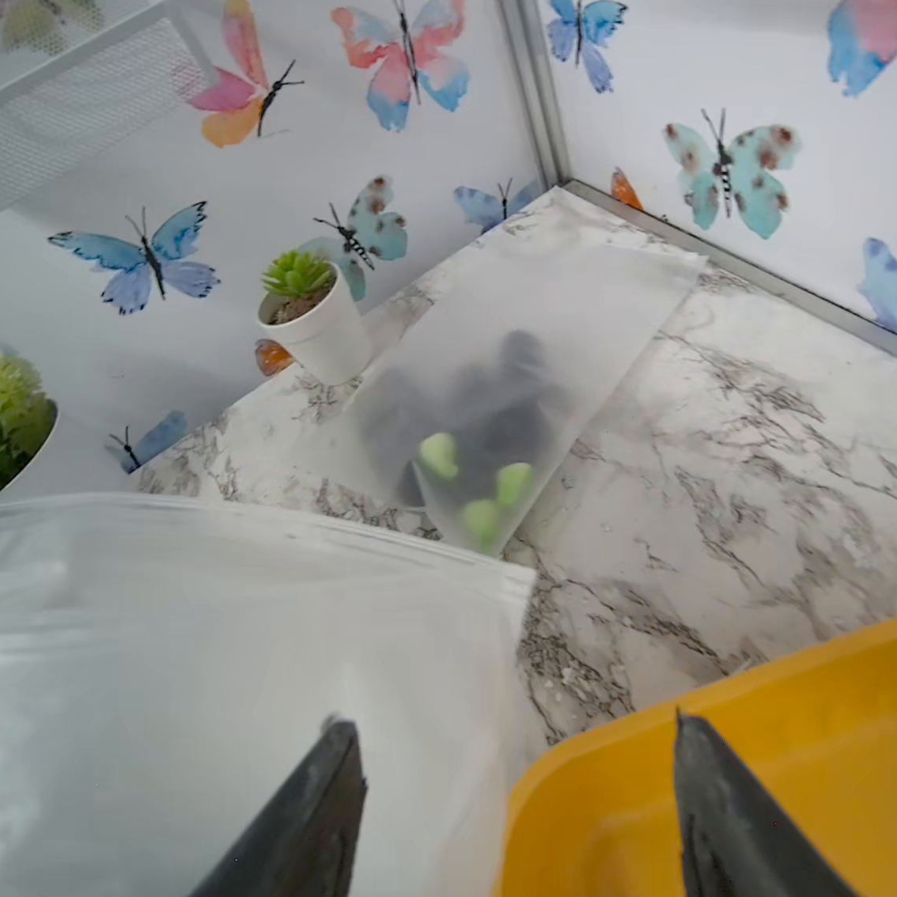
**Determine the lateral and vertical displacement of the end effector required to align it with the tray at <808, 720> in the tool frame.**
6 inches right / 5 inches down

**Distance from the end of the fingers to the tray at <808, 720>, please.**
9 inches

